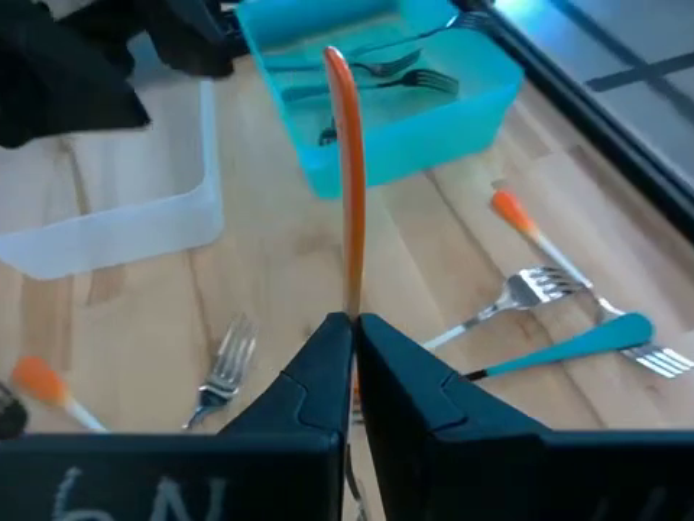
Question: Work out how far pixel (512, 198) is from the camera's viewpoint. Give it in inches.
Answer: 15.0 in

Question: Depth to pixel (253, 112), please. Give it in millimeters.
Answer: 477 mm

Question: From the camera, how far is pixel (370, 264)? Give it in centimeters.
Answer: 36.1 cm

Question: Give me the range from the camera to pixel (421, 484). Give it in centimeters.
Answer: 6.7 cm

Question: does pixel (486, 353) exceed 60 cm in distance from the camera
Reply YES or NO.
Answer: NO

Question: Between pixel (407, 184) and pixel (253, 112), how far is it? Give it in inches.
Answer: 7.3 in

